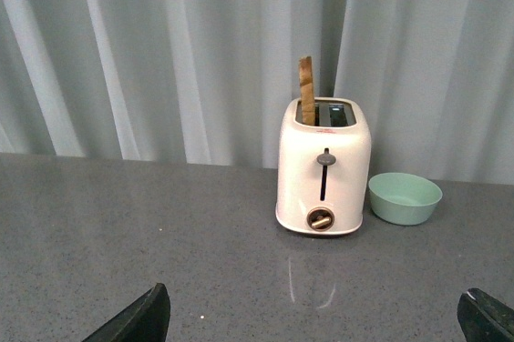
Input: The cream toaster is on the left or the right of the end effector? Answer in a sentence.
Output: In this image, the cream toaster sits on the gripper's right.
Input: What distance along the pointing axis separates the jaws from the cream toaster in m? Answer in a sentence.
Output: To be level with the cream toaster, the gripper must still advance 0.36m.
